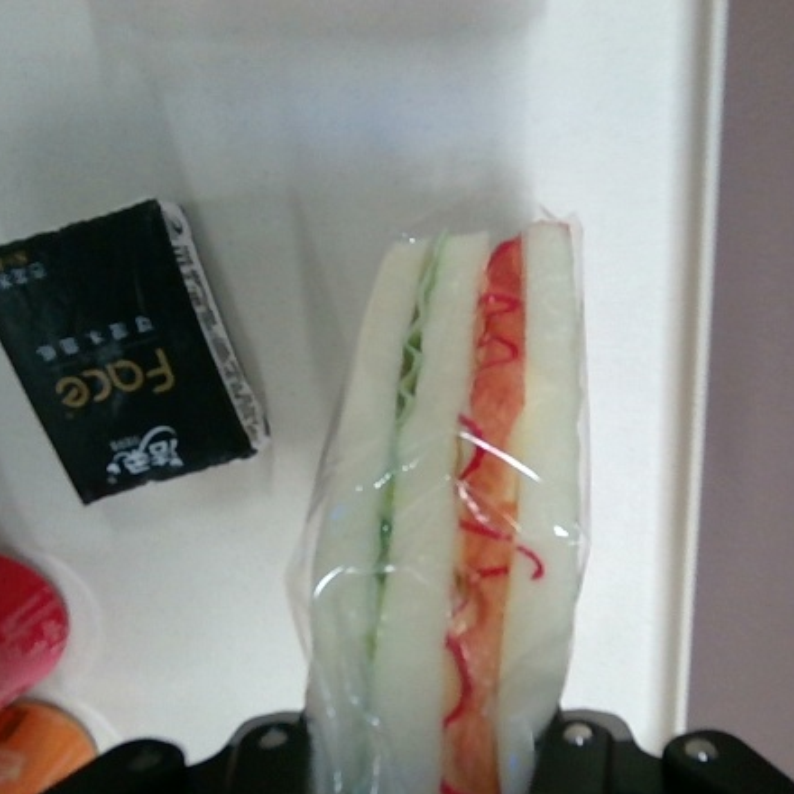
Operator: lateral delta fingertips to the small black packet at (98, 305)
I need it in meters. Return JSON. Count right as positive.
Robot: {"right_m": -0.092}
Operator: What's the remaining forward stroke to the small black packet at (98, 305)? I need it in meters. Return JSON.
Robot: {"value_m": 0.034}
